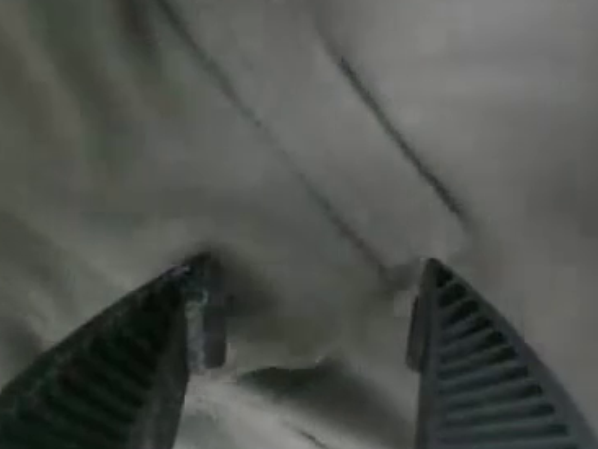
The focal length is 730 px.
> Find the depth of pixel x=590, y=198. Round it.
~15 centimetres
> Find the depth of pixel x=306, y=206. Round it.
~14 centimetres
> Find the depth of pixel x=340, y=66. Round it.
~14 centimetres
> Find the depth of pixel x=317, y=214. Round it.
~14 centimetres
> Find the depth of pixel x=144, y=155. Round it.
~14 centimetres
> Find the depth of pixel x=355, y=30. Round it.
~13 centimetres
